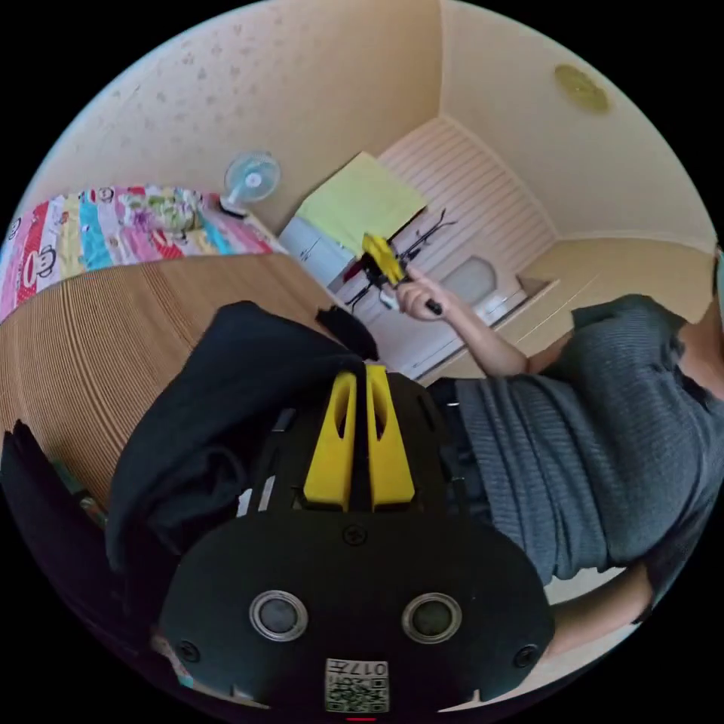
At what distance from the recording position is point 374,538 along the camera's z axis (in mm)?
46

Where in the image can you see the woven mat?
[113,317]

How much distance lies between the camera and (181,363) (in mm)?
422

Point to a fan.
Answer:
(250, 179)

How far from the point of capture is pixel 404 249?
6.421 ft

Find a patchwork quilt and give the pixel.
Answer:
(113, 226)

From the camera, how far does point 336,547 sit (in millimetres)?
43

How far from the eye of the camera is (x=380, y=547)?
0.143 ft

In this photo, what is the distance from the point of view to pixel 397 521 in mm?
49

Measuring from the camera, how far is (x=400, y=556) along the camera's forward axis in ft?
0.136

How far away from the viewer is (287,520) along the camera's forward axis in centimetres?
4.9
